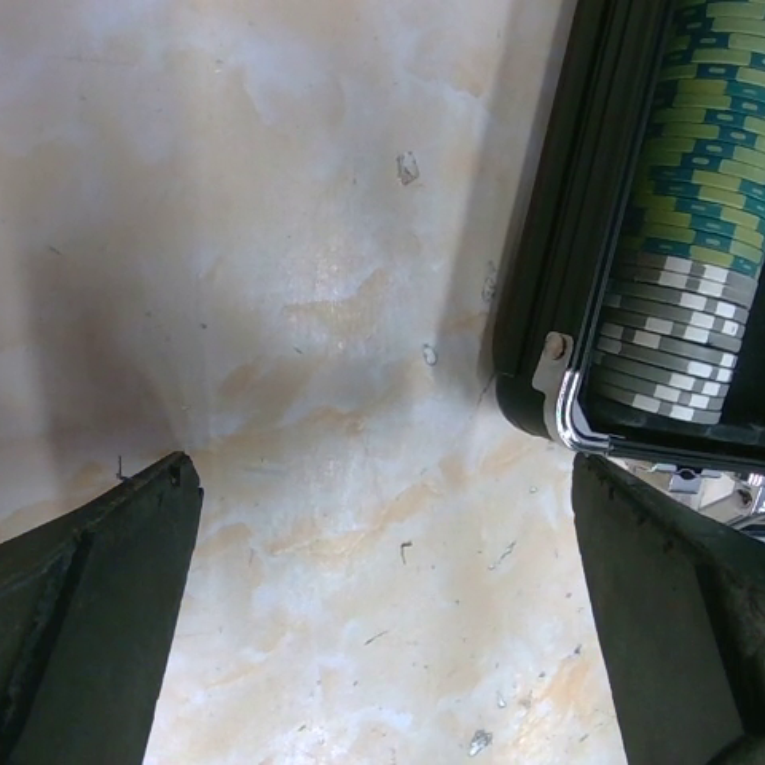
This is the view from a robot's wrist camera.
fingers to the black case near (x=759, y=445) forward along the tool axis: 2.8 centimetres
the black case left-right offset from the jaws: 10.4 centimetres right
